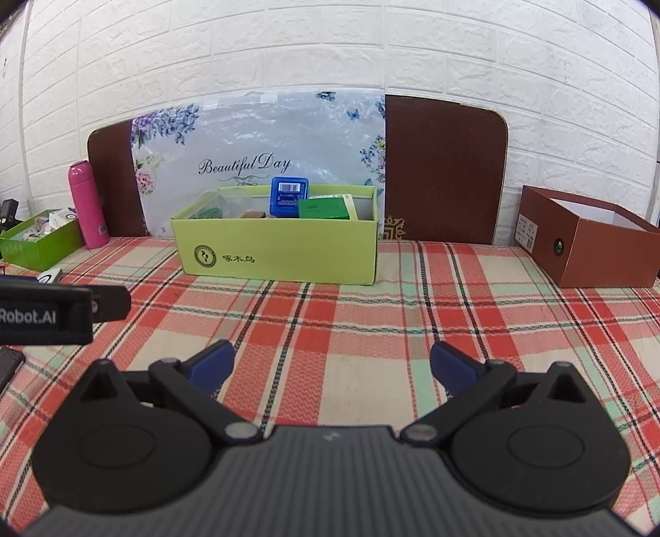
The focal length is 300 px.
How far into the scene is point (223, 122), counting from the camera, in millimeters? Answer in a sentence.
Point (223, 122) sits 464 millimeters from the camera.
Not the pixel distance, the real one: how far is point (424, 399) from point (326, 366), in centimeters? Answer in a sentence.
Point (326, 366) lies at a distance from point (424, 399) of about 9.6 centimeters.
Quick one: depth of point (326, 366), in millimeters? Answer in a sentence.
From where the picture was taken, point (326, 366) is about 279 millimeters away.
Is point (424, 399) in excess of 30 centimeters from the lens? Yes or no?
No
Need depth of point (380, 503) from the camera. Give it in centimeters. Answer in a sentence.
Point (380, 503) is at a depth of 3.7 centimeters.
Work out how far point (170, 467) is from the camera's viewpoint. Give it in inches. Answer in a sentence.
The camera sees point (170, 467) at a depth of 1.6 inches.
